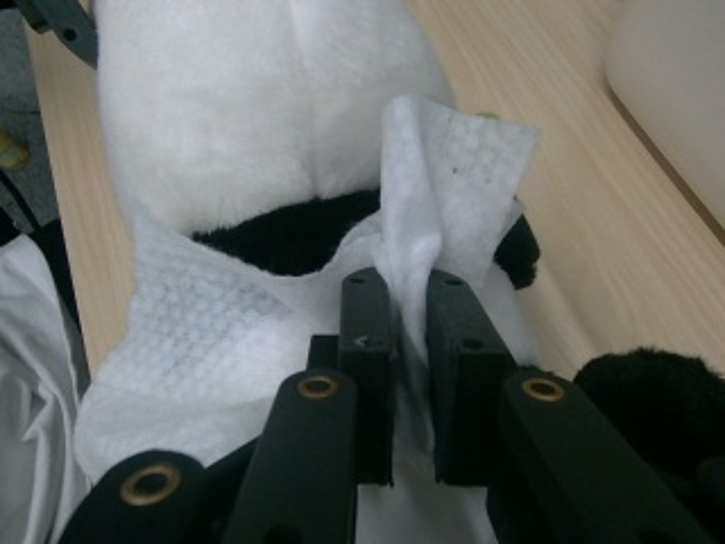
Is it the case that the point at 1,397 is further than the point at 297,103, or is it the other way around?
the point at 1,397

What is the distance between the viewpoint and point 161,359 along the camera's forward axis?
0.128m

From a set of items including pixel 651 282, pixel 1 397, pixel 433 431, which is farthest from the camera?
pixel 1 397

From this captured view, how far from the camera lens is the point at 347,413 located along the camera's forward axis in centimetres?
6.4

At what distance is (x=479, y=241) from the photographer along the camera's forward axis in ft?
0.436

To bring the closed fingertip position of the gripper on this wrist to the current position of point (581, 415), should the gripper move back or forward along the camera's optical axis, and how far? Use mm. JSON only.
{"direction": "back", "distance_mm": 50}

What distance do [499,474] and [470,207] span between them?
0.250ft

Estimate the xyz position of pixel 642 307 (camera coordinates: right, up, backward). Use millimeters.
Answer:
(135, -17, -239)

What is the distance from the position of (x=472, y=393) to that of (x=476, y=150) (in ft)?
0.254

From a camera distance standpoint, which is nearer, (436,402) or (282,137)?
(436,402)

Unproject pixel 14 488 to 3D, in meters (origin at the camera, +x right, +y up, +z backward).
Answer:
(-0.206, -0.128, -0.285)

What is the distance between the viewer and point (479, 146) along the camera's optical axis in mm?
132

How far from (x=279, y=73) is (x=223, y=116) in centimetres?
1.9

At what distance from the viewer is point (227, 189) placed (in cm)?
13.6

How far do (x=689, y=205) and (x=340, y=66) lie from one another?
21.6cm

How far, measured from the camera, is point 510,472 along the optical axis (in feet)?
0.224

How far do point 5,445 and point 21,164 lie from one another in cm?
109.4

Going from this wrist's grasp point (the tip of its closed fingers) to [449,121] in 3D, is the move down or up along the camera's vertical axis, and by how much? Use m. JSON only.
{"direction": "up", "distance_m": 0.046}

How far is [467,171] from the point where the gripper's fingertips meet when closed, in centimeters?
4.4

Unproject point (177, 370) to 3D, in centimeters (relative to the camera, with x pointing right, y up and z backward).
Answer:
(-4.8, -2.6, -12.7)

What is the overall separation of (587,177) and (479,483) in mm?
232

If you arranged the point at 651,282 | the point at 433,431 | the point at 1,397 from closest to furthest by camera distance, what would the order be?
the point at 433,431 < the point at 651,282 < the point at 1,397

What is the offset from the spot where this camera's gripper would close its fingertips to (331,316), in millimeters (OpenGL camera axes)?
(-14, -4, -9)

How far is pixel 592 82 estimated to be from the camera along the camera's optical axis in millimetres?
292

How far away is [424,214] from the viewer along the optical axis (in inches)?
4.48

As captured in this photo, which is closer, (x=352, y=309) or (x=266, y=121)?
(x=352, y=309)

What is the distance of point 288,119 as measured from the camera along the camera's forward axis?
0.434 ft
